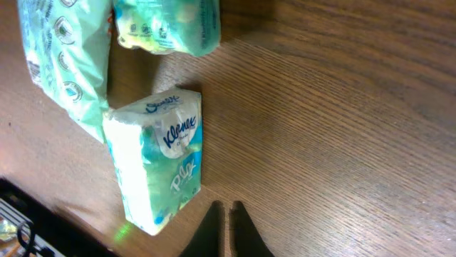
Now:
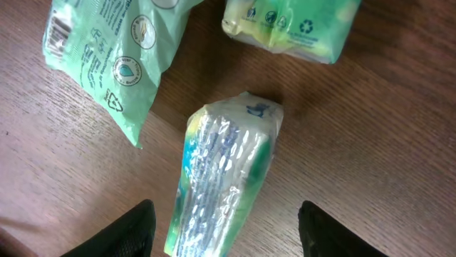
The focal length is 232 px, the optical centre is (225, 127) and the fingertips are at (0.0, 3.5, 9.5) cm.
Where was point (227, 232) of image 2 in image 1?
[150, 201]
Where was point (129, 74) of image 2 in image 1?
[72, 94]
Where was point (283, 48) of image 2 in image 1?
[164, 51]
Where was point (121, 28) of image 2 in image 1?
[53, 63]
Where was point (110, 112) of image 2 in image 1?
[76, 121]
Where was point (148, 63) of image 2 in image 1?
[81, 83]
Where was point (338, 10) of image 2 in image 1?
[176, 14]
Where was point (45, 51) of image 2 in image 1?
[35, 83]
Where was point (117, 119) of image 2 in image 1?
[81, 126]
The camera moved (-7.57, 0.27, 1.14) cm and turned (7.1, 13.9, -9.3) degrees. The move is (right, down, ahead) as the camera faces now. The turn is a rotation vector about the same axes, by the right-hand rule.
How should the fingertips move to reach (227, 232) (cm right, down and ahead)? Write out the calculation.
In image 1: (150, 201)
Lens distortion: small
With the camera's turn undone = (150, 201) rotated by (-7.1, -13.9, 9.3) degrees = (59, 225)
Parallax in x = 59 - 227 = -168 px
Pixels from centre = 59 - 225 = -166 px
Depth = (focal length × move right - pixels from centre × move ahead) / parallax = (232 × (-7.57) - (-166) × 1.14) / (-168) = (-1756.24 - (-189.24)) / (-168) = -1567 / (-168) = 9.3 cm
Right of the camera = (x - centre x) × depth / focal length = (227 - 225) × 9.3 / 232 = 0.1 cm
Down from the camera = (y - centre y) × depth / focal length = (232 - 127) × 9.3 / 232 = 4.2 cm
From the fingertips = (right, down, depth) - fingertips = (0.1, 4.2, 9.3) - (0.0, 3.5, 9.5) = (0.1, 0.7, -0.2) cm
Is that point where the fingertips would close? yes
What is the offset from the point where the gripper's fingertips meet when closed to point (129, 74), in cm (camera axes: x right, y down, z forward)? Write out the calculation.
In image 1: (72, 94)
Lens distortion: small
With the camera's turn undone = (72, 94) rotated by (-7.1, -13.9, 9.3) degrees = (-15, 85)
Parallax in x = -15 - 129 = -144 px
Pixels from centre = -15 - 225 = -240 px
Depth = (focal length × move right - pixels from centre × move ahead) / parallax = (232 × (-7.57) - (-240) × 1.14) / (-144) = (-1756.24 - (-273.6)) / (-144) = -1482.64 / (-144) = 10.3 cm
Right of the camera = (x - centre x) × depth / focal length = (129 - 225) × 10.3 / 232 = -4.3 cm
Down from the camera = (y - centre y) × depth / focal length = (74 - 127) × 10.3 / 232 = -2.4 cm
From the fingertips = (right, down, depth) - fingertips = (-4.3, -2.4, 10.3) - (0.0, 3.5, 9.5) = (-4.3, -5.9, 0.8) cm
Is that point where the fingertips would close? no
